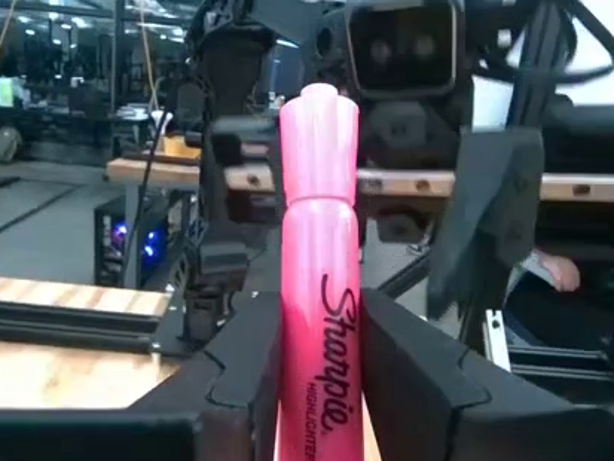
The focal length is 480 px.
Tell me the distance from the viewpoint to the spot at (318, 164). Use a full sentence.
The estimated depth of the spot at (318, 164) from the camera is 10.5 cm.
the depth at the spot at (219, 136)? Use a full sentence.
Relative to the camera, the spot at (219, 136) sits at a depth of 23.0 cm.
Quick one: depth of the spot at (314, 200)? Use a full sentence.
Seen from the camera, the spot at (314, 200) lies at a depth of 10.3 cm.
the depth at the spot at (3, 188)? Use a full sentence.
Along the camera's viewing axis, the spot at (3, 188) is 439.8 cm out.
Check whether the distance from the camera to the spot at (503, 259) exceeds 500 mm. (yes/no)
no
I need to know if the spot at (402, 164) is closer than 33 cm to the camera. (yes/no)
yes
